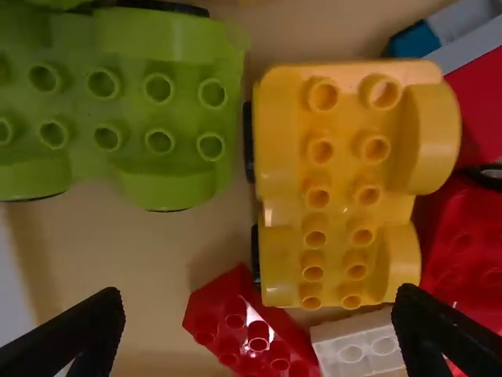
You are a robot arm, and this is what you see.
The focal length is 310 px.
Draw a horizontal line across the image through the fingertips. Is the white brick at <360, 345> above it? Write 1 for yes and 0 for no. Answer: 0
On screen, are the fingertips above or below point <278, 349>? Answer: above
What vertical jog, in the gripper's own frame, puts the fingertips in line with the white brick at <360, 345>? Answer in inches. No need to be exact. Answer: down by 2
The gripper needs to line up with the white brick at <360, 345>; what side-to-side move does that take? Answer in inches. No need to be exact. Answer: right by 2
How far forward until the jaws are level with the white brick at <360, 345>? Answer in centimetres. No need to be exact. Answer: 3
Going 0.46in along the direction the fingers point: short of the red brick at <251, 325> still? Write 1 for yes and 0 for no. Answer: 1
